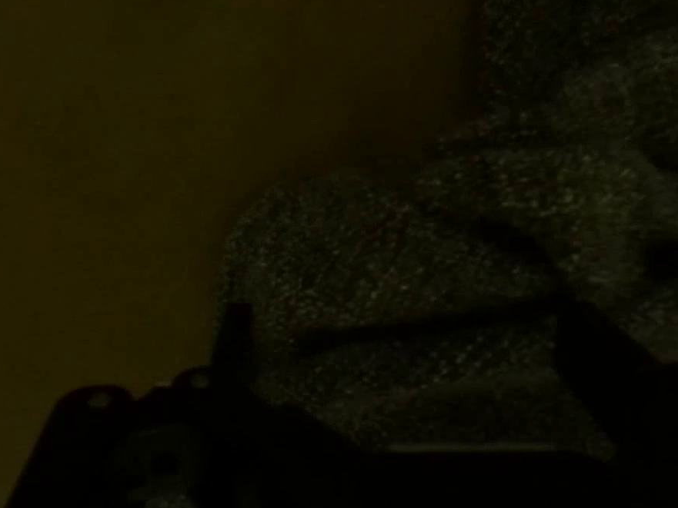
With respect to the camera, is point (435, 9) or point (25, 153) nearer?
point (25, 153)

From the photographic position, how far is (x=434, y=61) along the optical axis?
228 mm

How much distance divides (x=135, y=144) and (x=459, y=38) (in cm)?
13.3

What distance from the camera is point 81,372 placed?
8.75 inches

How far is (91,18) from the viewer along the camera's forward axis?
0.599 feet

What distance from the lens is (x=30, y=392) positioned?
21.8 cm

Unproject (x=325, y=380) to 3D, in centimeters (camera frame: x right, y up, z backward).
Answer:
(-0.4, -3.9, -17.4)

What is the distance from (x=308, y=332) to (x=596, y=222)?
0.294 feet

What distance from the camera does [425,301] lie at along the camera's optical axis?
0.17 metres

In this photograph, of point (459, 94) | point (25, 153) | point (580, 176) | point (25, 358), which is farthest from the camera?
point (459, 94)

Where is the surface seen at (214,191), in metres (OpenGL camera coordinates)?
(-0.048, 0.024, -0.215)

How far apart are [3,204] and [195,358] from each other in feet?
0.31

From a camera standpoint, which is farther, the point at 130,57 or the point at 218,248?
the point at 218,248

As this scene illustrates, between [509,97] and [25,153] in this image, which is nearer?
[25,153]

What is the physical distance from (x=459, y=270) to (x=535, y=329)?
2.8cm

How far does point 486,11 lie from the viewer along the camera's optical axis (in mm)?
224

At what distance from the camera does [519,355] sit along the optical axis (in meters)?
0.17

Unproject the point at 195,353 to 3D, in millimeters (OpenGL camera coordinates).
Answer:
(-61, -42, -236)

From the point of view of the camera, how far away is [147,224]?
211mm

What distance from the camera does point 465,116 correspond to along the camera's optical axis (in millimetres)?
241

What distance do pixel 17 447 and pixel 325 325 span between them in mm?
148

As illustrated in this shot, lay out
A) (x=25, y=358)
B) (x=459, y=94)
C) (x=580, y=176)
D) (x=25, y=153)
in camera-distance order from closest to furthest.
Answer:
(x=580, y=176) < (x=25, y=153) < (x=25, y=358) < (x=459, y=94)

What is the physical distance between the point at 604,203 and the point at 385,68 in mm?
100
